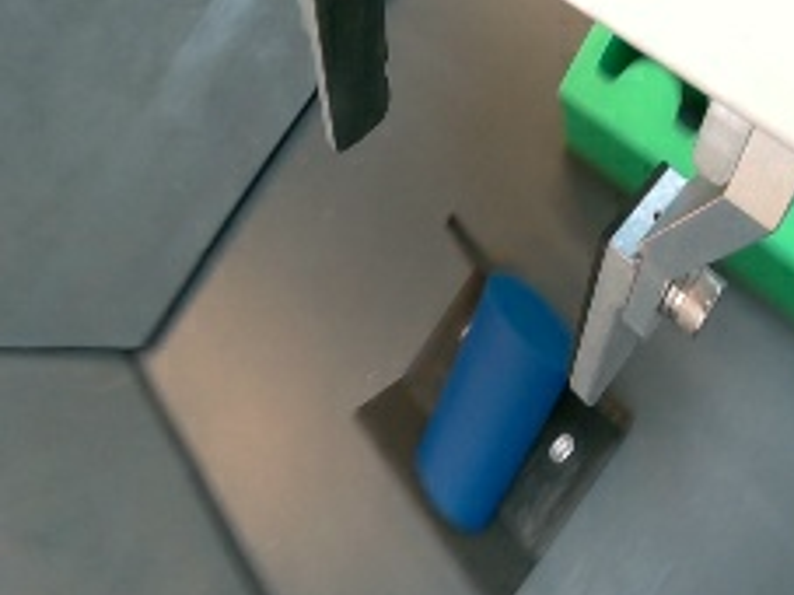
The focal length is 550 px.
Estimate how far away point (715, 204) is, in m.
0.10
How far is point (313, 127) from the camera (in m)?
0.41
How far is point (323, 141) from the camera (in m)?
0.41
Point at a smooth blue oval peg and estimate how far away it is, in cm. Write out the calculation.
Pixel: (508, 376)
Edge pixels: (444, 385), (541, 425)
Size in the image = √((541 − 444)² + (425 − 385)²) = 105 px
Real size ≈ 5.3 cm
Depth = focal length × real size ÷ size in the image = 550 × 5.3 ÷ 105 = 27.8 cm
